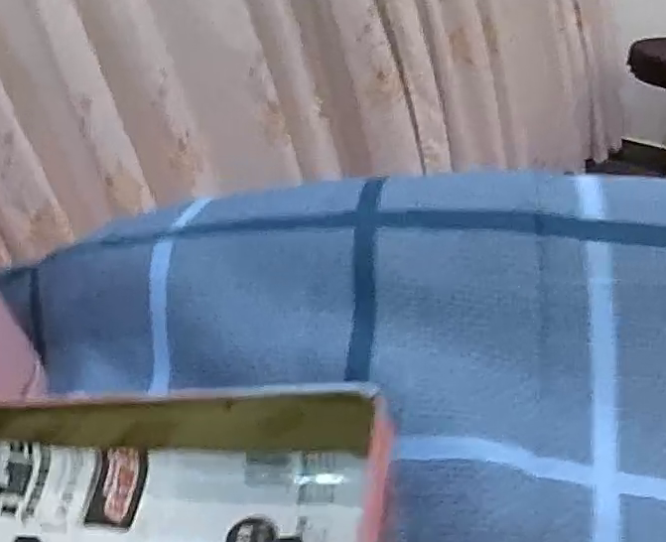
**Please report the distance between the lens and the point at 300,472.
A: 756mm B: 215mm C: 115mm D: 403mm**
B

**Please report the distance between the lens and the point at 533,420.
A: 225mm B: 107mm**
A

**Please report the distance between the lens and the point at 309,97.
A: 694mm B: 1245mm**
B

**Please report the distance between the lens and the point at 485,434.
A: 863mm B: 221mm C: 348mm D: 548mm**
B

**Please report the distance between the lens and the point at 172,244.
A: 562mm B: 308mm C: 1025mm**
B

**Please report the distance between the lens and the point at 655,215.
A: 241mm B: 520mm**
A

